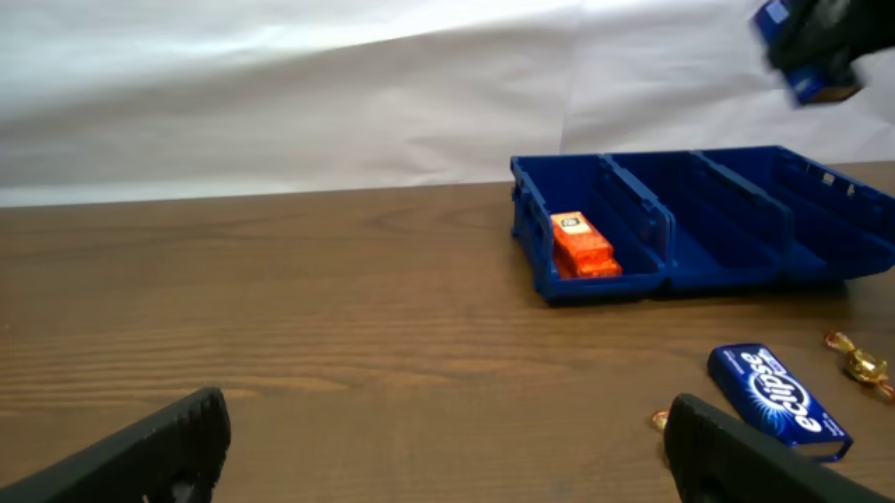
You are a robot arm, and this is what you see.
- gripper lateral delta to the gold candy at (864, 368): Right 28 cm
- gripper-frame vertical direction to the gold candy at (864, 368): Down
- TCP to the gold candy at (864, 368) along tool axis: 19 cm
